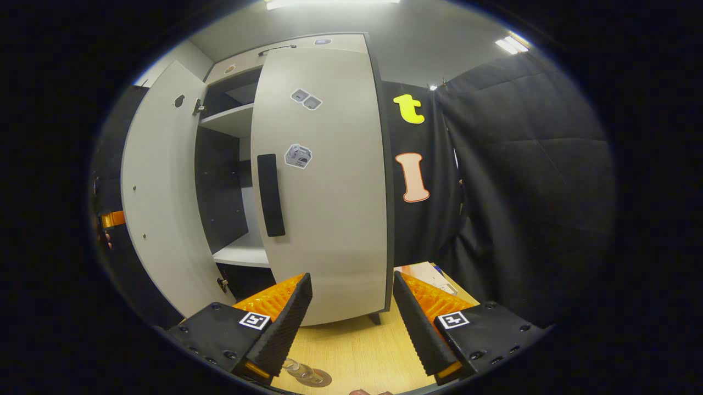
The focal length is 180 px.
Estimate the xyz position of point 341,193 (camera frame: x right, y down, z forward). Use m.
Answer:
(-0.021, -0.016, 0.338)

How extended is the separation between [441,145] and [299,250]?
1014mm

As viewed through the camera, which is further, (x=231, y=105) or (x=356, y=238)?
(x=231, y=105)

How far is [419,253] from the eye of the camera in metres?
0.95

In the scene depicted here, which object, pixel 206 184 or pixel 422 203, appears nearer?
pixel 206 184

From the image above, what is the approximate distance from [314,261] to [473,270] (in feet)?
3.19

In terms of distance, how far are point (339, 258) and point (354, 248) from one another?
42mm

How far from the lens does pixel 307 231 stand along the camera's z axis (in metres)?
0.34

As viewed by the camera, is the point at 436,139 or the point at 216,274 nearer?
the point at 216,274

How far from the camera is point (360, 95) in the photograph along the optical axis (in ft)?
1.00

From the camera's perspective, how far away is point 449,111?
82.3 cm

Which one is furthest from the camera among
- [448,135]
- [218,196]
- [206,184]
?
[448,135]

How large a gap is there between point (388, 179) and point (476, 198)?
29.23 inches

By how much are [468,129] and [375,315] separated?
1.09 meters

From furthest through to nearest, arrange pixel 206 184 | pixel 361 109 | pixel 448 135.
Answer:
pixel 448 135, pixel 206 184, pixel 361 109

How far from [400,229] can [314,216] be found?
68.4 centimetres

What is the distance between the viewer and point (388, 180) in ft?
1.14

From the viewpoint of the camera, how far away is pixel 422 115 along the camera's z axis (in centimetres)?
92.8

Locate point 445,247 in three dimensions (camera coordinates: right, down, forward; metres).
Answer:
(0.589, 0.330, 0.955)

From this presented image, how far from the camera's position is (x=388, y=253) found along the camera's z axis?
37.5 centimetres

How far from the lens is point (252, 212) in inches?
25.13

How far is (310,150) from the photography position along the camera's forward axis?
1.032ft

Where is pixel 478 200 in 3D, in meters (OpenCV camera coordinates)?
(0.679, -0.005, 0.761)
